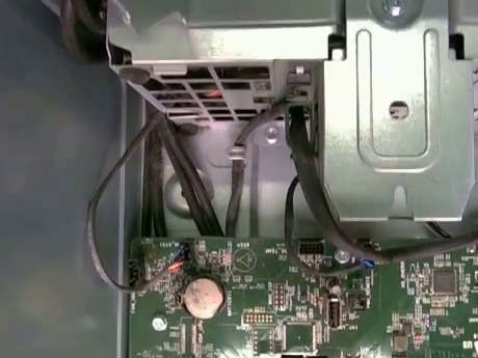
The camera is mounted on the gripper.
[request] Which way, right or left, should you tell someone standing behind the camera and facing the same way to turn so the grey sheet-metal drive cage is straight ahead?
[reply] Right.
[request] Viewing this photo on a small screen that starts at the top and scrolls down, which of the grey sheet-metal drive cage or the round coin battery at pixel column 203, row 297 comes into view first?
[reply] The grey sheet-metal drive cage.
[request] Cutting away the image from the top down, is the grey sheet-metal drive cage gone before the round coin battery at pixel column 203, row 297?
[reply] Yes.
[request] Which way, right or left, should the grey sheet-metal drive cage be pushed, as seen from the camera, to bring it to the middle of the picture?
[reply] Left.
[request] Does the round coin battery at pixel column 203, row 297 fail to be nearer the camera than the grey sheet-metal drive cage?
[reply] Yes.
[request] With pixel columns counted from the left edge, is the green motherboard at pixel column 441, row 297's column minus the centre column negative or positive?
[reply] Positive.
